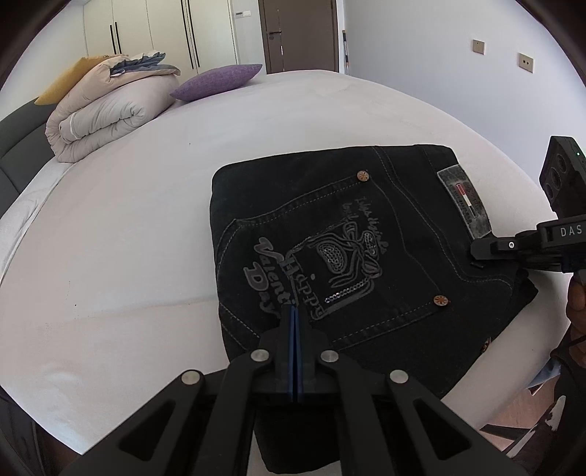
What's the difference between how far the surface at (129,242) is and how far the surface at (260,248) is from the camera? No need to be exact. Spell it out. six centimetres
Can you tell how far the surface at (170,266) is from the camera? No need to be exact. Spell it out. nineteen centimetres
Is the surface at (140,366) further back in the scene than the surface at (169,254)? Return a boolean. false
how far is the surface at (475,297) from the surface at (170,266) in real life
No need to be exact. Spell it out. twenty-six centimetres
Estimate the distance from the camera to the surface at (475,297). No need to be exact. Spell it out. thirteen centimetres
How far away from the viewer does the surface at (133,378) sit? No need to be exact. Spell it out. twelve centimetres
How far does the surface at (260,248) sit from the surface at (133,378)? No need to be exact. Spell it out. fifteen centimetres
